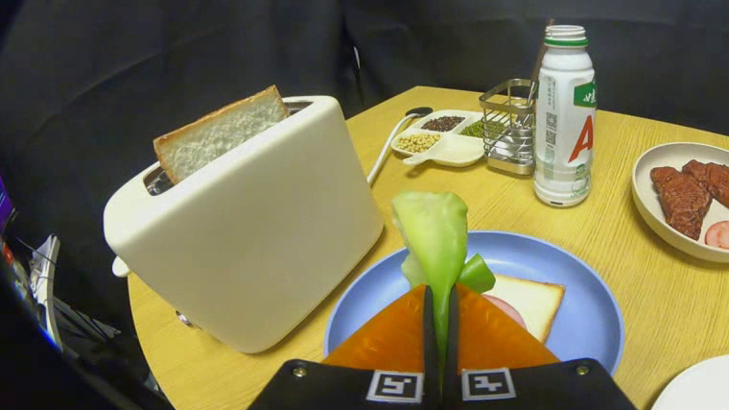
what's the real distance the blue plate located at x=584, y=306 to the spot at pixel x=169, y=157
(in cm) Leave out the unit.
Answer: 32.4
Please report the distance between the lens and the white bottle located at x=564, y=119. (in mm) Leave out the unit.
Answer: 214
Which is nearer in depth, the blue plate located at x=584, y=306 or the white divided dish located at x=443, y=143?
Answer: blue plate
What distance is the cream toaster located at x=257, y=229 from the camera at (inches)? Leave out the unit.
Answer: 8.4
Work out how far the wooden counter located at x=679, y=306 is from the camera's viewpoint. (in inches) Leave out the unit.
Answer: 5.8
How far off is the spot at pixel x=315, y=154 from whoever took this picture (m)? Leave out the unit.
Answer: 0.231
